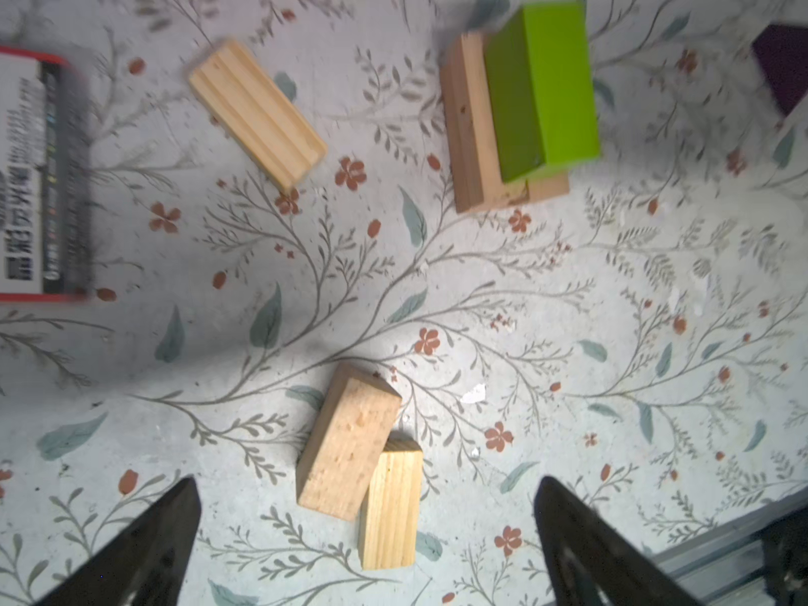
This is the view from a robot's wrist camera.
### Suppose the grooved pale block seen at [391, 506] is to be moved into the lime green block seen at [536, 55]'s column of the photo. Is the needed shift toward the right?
yes

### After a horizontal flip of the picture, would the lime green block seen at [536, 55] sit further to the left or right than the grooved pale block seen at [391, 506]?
left

